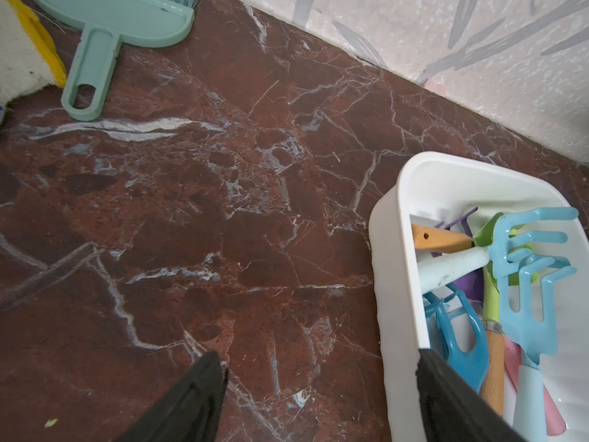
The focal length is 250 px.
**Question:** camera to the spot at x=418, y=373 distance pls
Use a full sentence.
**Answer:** The photo places the spot at x=418, y=373 at a depth of 0.091 m.

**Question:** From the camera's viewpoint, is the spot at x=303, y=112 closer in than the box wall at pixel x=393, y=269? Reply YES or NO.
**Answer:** NO

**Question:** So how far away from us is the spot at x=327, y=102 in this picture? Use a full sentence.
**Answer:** The range from the camera to the spot at x=327, y=102 is 0.281 m.

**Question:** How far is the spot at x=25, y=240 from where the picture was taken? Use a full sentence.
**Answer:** The estimated depth of the spot at x=25, y=240 from the camera is 0.167 m.

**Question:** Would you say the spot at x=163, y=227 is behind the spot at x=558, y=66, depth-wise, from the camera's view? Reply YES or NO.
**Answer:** NO

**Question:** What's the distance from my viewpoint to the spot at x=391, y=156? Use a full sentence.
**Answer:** The camera is separated from the spot at x=391, y=156 by 0.286 m.

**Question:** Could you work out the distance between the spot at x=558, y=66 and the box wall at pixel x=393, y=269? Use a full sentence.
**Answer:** The vector from the spot at x=558, y=66 to the box wall at pixel x=393, y=269 has a length of 0.441 m.

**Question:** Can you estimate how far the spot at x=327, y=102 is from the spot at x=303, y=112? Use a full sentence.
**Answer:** The distance separating the spot at x=303, y=112 and the spot at x=327, y=102 is roughly 0.037 m.

